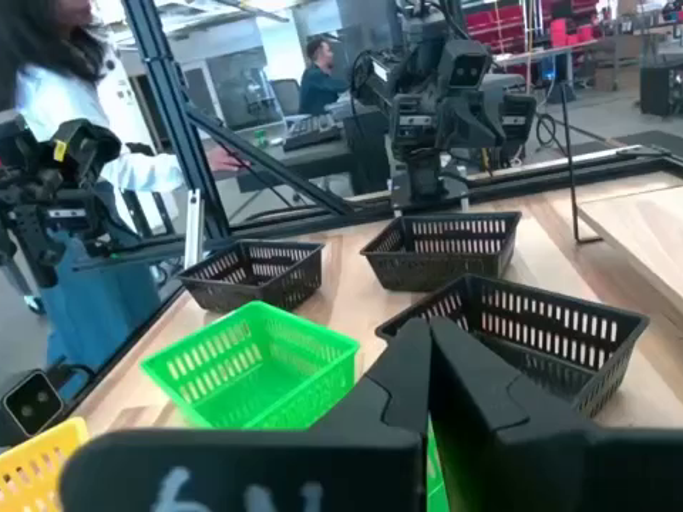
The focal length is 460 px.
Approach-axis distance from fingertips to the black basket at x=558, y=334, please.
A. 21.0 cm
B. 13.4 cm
A. 21.0 cm
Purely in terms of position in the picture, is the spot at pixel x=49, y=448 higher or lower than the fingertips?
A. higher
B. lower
B. lower
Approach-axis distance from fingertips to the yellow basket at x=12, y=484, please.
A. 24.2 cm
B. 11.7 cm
B. 11.7 cm
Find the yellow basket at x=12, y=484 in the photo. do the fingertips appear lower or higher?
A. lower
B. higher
B. higher
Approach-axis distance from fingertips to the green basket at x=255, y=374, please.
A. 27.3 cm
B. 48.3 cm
A. 27.3 cm
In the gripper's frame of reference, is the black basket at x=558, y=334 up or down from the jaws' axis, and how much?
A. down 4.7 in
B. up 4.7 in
A. down 4.7 in
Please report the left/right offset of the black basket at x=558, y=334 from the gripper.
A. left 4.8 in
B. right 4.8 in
B. right 4.8 in
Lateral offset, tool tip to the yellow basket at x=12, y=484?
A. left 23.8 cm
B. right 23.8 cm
A. left 23.8 cm
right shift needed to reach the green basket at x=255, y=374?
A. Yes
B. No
B. No
